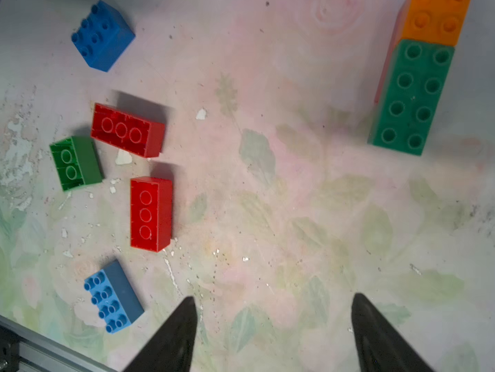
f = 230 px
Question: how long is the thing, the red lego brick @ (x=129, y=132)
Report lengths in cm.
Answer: About 7.2 cm.

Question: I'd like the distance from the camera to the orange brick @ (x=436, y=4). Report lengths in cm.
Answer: About 14.3 cm.

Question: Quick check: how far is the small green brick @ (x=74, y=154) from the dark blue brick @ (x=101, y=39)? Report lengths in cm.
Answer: About 11.1 cm.

